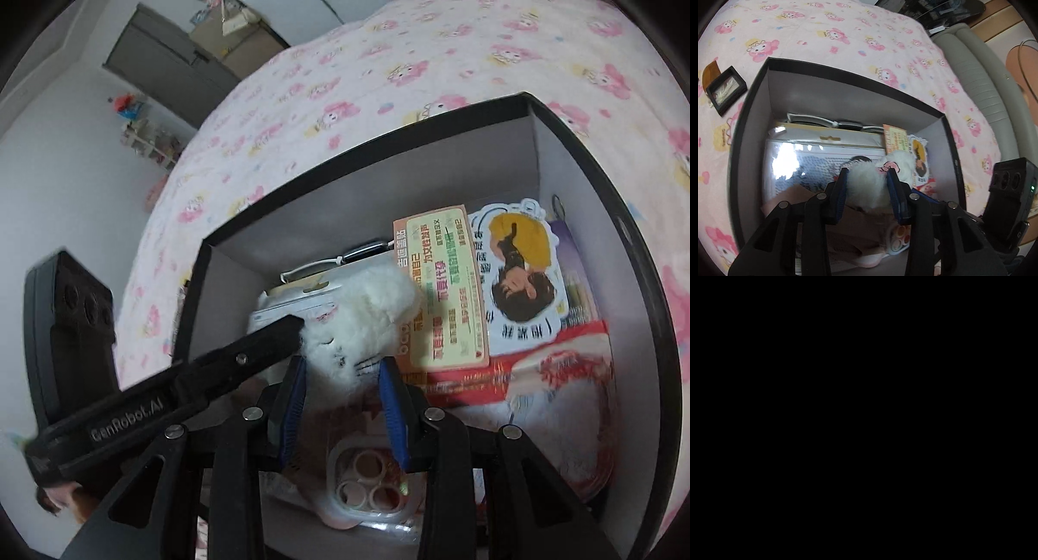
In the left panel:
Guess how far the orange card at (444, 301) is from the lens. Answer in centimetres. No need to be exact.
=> 14 centimetres
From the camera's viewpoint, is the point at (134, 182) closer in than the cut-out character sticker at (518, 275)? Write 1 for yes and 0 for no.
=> 0
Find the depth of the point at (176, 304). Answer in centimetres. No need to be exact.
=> 44 centimetres
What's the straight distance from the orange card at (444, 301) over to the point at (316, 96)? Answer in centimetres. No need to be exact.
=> 53 centimetres
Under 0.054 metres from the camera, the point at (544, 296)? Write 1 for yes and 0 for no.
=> 0
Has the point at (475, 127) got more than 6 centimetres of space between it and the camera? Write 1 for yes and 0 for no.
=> 1
